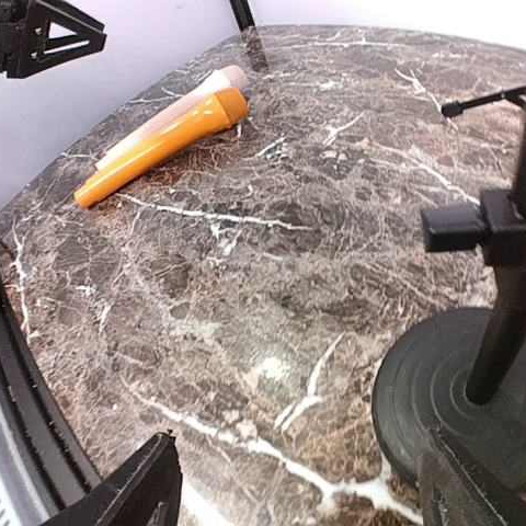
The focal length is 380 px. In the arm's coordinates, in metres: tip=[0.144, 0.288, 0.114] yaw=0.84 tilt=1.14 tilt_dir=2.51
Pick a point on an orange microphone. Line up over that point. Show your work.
Orange microphone: at (223, 109)
Going straight down, the gripper lands at: (344, 486)
Error right in the picture: about -0.105 m
Error up in the picture: about 0.366 m
Picture right, in the arm's axes = (cos(yaw), sin(yaw)) = (cos(0.84), sin(0.84)) = (0.667, 0.745)
Picture up, in the arm's axes = (-sin(yaw), cos(yaw)) = (-0.745, 0.667)
Move = error right * picture right + error up * picture up = -0.105 * (0.667, 0.745) + 0.366 * (-0.745, 0.667) = (-0.343, 0.166) m
Target = tip + move = (0.144, 0.288) + (-0.343, 0.166) = (-0.199, 0.454) m
Distance to move = sqrt((-0.343)^2 + 0.166^2) = 0.381 m
Lined up before moving (within 0.02 m)? 0.381 >= 0.02, so no
